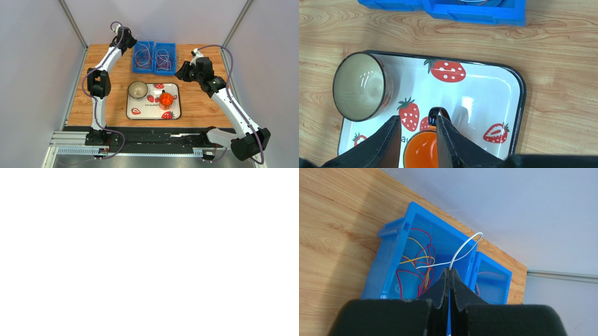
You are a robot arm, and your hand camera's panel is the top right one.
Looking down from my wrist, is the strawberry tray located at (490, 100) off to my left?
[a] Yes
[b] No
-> [b] No
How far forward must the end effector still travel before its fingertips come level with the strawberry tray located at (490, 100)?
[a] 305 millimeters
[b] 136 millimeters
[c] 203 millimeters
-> [b] 136 millimeters
